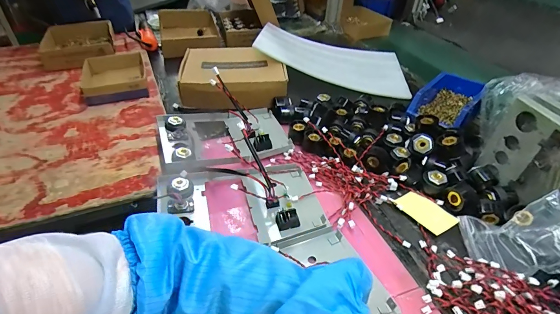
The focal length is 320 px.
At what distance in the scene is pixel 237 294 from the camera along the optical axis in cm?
25.3

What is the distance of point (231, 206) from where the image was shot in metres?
0.494

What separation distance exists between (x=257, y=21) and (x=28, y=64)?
74.4 cm

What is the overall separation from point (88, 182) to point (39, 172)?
3.85 inches

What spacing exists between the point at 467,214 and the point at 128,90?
0.679 meters

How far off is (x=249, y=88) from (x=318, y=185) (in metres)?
0.286

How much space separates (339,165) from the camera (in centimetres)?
54.6

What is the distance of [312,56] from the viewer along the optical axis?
83.9cm

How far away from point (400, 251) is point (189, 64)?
614 millimetres

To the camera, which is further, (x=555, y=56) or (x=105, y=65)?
(x=555, y=56)

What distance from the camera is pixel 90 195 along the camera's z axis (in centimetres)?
47.4

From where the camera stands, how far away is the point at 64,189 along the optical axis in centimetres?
48.6

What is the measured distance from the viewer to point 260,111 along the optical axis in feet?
2.230

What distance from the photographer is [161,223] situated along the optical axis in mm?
278

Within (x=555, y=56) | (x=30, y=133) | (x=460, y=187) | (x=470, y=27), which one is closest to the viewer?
(x=460, y=187)

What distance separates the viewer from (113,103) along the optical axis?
0.671 m

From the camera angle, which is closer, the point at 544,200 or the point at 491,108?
the point at 544,200

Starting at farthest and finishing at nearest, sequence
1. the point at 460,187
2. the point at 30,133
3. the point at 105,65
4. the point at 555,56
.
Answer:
the point at 555,56 → the point at 105,65 → the point at 30,133 → the point at 460,187

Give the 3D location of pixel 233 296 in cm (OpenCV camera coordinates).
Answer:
(-3.8, 11.4, 25.3)

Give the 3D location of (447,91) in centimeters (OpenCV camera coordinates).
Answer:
(37.4, -14.6, 72.6)

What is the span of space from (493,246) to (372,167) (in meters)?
0.204

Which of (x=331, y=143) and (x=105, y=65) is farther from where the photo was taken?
(x=105, y=65)

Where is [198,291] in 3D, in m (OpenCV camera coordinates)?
(-0.066, 0.109, 0.252)
